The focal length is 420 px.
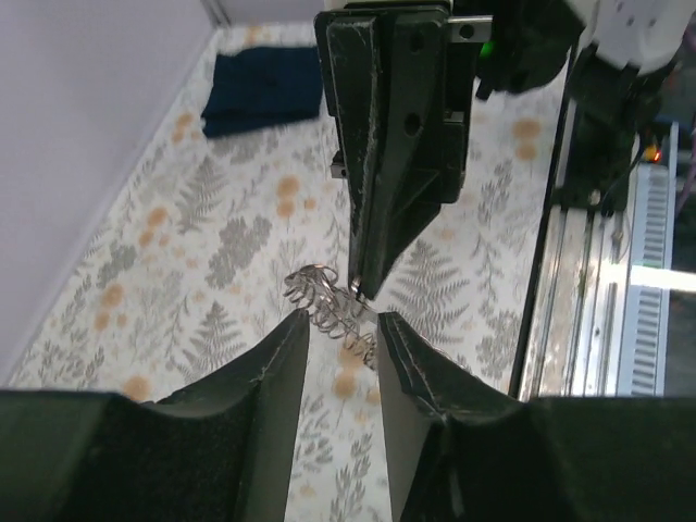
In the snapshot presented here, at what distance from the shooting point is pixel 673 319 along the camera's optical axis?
0.438 metres

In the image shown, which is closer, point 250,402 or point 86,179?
point 250,402

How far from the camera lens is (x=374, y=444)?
18.35 inches

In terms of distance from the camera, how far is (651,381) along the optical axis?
0.420 meters

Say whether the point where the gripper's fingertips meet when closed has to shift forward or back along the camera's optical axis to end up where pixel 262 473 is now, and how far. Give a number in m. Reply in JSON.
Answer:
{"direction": "back", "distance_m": 0.074}

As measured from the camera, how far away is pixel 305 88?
0.708 m

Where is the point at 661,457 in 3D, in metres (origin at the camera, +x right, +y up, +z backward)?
(0.023, -0.014, -0.030)

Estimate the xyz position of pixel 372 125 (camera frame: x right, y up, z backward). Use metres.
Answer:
(0.010, 0.063, -0.189)

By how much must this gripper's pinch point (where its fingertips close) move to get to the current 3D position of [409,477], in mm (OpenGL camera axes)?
(15, -20, 72)

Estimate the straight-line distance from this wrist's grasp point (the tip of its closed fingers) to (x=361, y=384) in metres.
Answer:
0.369

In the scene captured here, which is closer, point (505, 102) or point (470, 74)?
point (470, 74)

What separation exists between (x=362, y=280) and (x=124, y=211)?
26.88 inches

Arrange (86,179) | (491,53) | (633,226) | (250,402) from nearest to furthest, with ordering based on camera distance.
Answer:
(250,402), (491,53), (633,226), (86,179)

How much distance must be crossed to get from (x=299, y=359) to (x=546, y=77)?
275 millimetres

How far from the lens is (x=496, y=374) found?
463 millimetres

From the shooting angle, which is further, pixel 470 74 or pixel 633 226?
pixel 633 226

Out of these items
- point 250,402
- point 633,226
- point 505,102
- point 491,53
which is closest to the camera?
point 250,402

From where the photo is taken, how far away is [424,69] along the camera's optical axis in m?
0.175

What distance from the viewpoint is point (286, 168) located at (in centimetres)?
67.5

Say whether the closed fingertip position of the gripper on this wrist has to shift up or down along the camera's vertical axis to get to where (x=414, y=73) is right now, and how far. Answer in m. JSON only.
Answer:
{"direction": "up", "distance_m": 0.100}

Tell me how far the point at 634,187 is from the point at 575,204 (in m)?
0.076

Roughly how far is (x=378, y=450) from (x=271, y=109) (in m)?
0.556

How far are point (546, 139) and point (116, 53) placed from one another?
731 mm

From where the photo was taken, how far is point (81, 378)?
0.612 metres

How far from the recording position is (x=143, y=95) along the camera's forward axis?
804mm

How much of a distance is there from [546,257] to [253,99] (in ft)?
1.768

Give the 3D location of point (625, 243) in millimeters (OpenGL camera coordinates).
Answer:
(318, 28, -484)
